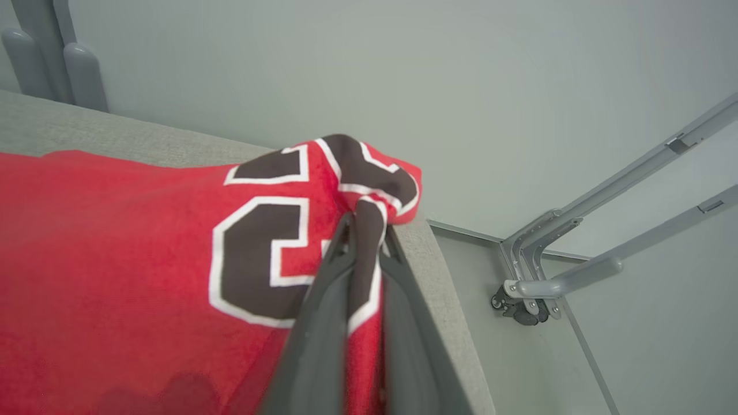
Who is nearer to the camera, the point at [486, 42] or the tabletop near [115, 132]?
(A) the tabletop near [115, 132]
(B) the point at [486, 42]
A
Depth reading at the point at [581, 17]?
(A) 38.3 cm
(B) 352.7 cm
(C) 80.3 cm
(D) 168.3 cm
A
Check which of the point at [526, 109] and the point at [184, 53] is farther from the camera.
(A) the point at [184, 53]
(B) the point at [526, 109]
B
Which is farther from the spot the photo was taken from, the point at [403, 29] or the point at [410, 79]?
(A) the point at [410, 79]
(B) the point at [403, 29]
A
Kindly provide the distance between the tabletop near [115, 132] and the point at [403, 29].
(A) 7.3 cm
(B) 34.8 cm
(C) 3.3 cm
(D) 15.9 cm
B
